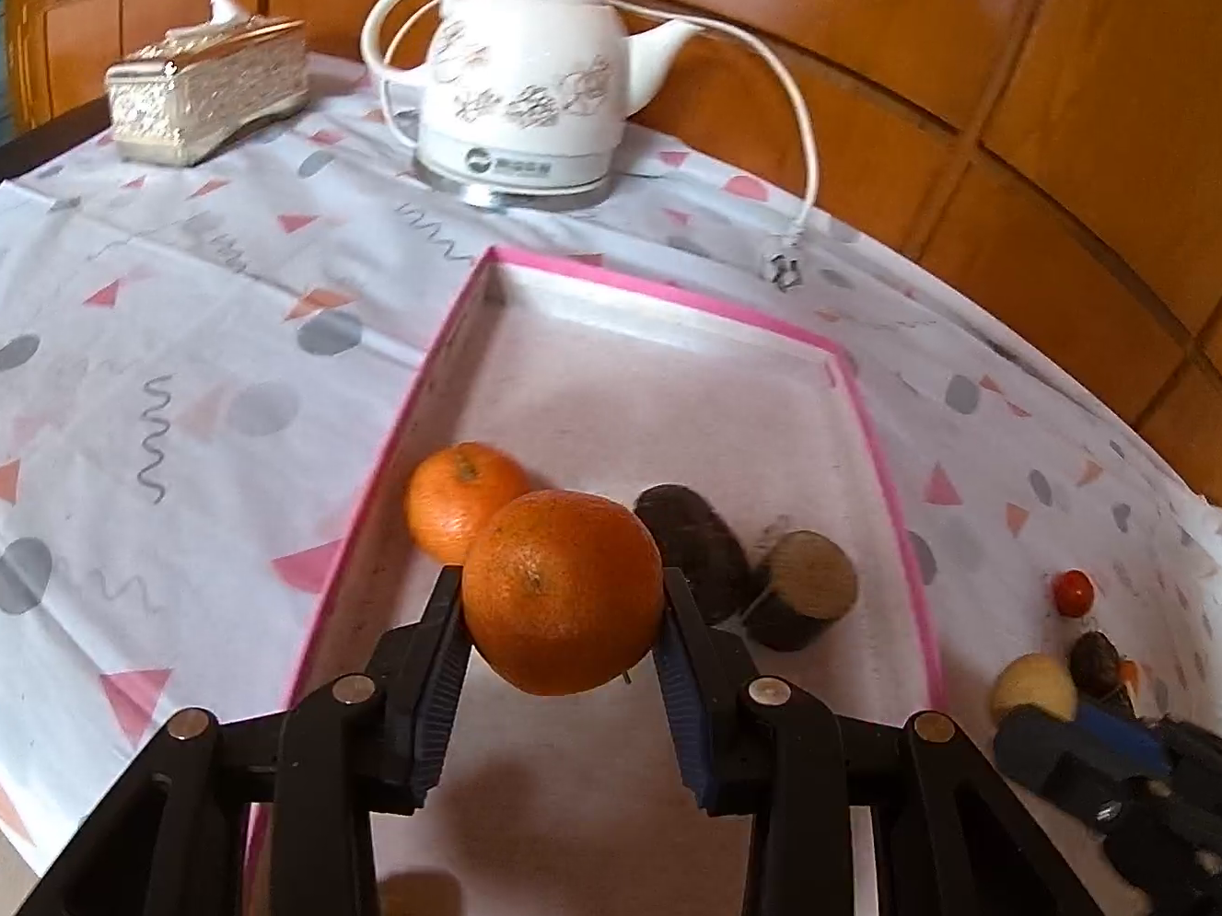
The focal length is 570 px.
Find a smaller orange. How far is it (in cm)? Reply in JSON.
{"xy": [464, 497], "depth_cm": 15.3}
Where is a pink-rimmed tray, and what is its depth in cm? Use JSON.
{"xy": [662, 293], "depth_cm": 26.7}
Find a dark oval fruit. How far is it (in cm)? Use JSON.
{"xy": [694, 537], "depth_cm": 16.2}
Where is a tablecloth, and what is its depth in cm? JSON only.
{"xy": [105, 362], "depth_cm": 19.9}
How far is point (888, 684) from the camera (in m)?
0.164
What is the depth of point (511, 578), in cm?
9.7
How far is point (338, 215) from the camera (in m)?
0.309
